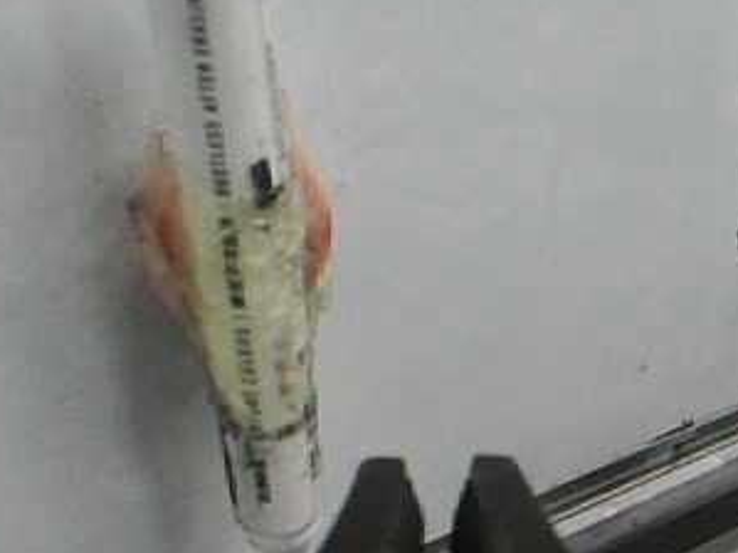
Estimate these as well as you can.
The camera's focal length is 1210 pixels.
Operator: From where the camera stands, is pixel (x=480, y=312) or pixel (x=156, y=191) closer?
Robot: Pixel (x=156, y=191) sits closer.
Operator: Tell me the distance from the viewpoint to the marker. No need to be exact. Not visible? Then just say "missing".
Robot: The depth is 159 mm.
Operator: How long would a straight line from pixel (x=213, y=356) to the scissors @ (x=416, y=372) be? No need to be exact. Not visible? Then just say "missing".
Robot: missing
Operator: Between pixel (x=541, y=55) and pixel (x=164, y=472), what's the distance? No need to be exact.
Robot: Somewhere around 91 mm.
